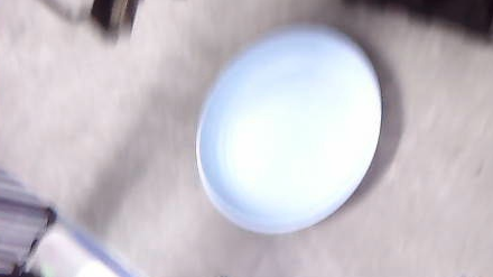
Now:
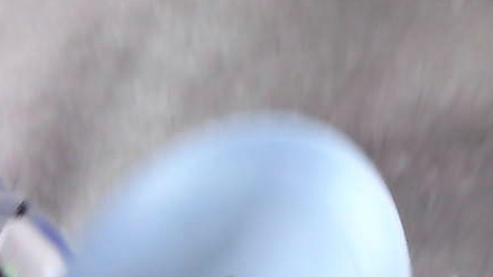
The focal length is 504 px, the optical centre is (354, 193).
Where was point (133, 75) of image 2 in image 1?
[168, 105]
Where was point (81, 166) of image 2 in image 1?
[117, 182]
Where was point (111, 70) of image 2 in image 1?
[148, 101]
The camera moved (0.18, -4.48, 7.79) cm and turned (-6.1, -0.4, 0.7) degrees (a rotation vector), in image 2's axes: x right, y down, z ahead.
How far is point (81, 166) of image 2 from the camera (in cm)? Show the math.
In image 1: (117, 182)
Lens distortion: small
Without the rotation = (117, 182) rotated by (6.1, 0.4, -0.7) degrees = (119, 131)
Parallax in x = 119 - 81 = 38 px
Pixels from centre = 119 - 354 = -235 px
Depth = (focal length * move right - pixels from centre * move ahead) / parallax = (504 * 0.18 - (-235) * 7.79) / 38 = (90.72 - (-1830.65)) / 38 = 1921.37 / 38 = 50.6 cm
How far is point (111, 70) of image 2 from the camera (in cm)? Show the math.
In image 1: (148, 101)
Lens distortion: small
Without the rotation = (148, 101) rotated by (6.1, 0.4, -0.7) degrees = (145, 47)
Parallax in x = 145 - 111 = 34 px
Pixels from centre = 145 - 354 = -209 px
Depth = (focal length * move right - pixels from centre * move ahead) / parallax = (504 * 0.18 - (-209) * 7.79) / 34 = (90.72 - (-1628.11)) / 34 = 1718.83 / 34 = 50.6 cm
